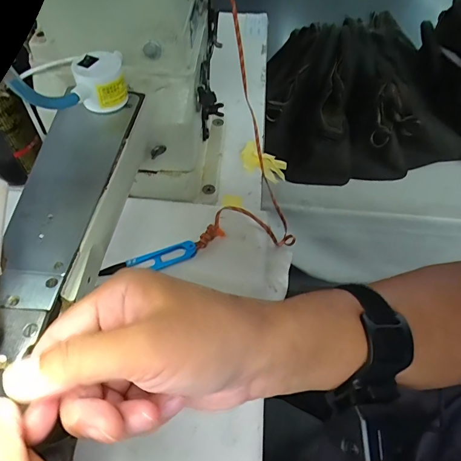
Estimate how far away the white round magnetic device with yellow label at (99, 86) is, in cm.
28.5
